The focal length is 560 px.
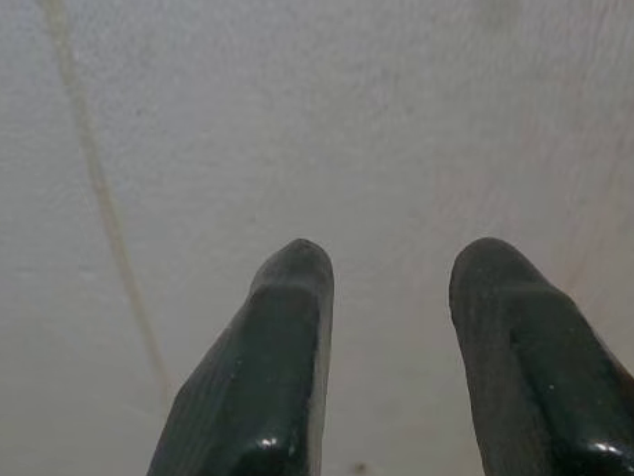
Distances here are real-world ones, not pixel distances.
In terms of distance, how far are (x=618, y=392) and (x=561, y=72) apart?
0.564 ft

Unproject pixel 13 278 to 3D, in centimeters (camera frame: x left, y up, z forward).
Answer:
(18.0, -2.4, 33.9)

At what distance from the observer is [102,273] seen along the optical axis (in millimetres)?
320

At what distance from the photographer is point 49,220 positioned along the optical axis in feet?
1.002

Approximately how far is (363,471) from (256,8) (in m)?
0.293

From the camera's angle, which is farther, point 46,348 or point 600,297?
point 46,348

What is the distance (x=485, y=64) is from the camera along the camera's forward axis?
20.6 cm

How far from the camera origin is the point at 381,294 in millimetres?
280

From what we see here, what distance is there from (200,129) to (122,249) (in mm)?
93

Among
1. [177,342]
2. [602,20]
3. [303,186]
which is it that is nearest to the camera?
[602,20]

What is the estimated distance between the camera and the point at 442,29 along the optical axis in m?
0.203

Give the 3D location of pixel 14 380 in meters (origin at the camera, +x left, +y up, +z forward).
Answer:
(0.212, -0.100, 0.402)

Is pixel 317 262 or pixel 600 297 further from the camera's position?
pixel 600 297

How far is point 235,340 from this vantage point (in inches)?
2.68

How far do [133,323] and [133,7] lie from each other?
0.609 feet

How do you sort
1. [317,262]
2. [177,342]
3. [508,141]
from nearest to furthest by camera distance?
[317,262] → [508,141] → [177,342]

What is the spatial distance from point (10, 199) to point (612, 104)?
0.292 meters

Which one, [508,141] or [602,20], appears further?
[508,141]

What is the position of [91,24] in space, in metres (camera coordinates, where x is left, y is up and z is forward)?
(0.093, 0.089, 0.234)

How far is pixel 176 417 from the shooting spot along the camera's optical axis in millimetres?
62

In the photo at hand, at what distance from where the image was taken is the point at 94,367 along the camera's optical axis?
0.372 metres

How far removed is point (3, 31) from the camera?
0.807ft

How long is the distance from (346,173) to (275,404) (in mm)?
194
